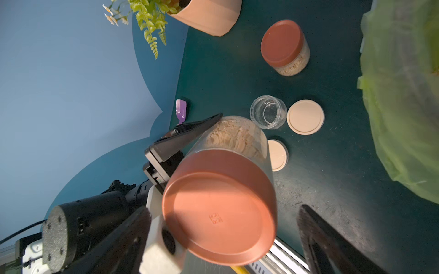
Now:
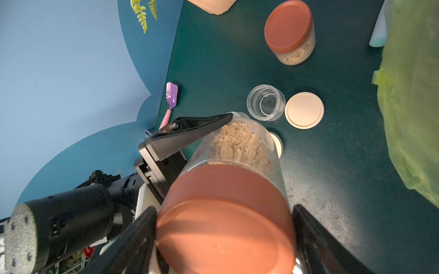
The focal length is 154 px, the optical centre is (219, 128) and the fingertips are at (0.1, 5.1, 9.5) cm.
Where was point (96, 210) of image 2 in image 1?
[114, 213]
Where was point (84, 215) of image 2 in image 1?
[105, 217]
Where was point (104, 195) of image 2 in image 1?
[121, 200]
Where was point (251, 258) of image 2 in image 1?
[240, 229]
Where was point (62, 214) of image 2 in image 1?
[87, 215]
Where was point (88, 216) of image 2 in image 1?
[108, 217]
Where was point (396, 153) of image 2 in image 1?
[381, 149]
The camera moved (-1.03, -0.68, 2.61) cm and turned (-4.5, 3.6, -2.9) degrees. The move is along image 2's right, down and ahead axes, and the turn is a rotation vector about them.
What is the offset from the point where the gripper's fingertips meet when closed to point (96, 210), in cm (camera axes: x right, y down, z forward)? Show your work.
Match in image 1: (114, 213)
Lens distortion: small, but non-square pixels can throw off triangulation
Depth ~ 16.9 cm
Right of the camera ~ -13.6 cm
Down from the camera ~ 8.5 cm
From the fingertips = (right, down, depth) - fingertips = (-13.6, 8.5, 16.9) - (0.1, 5.1, 9.5) = (-13.7, 3.4, 7.4) cm
Would the fingertips close on that exact spot? no
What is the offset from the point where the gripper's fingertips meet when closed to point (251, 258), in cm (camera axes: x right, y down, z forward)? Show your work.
Match in image 1: (240, 229)
Lens distortion: small
Corrected for the turn = (240, 229) rotated by (4.5, -3.6, 2.9) degrees = (225, 213)
Disparity in y = 213 - 258 = -45 px
Pixels from centre = 213 - 128 = 85 px
Depth = (focal length * move down - pixels from centre * move ahead) / disparity = (154 * (-0.68) - 85 * 2.61) / (-45) = (-104.72 - 221.85) / (-45) = -326.57 / (-45) = 7.3 cm
Right of the camera ~ 1.5 cm
Down from the camera ~ 5.8 cm
From the fingertips = (right, down, depth) - fingertips = (1.5, 5.8, 7.3) - (0.1, 5.1, 9.5) = (1.4, 0.7, -2.2) cm
Would the fingertips close on that exact spot? yes
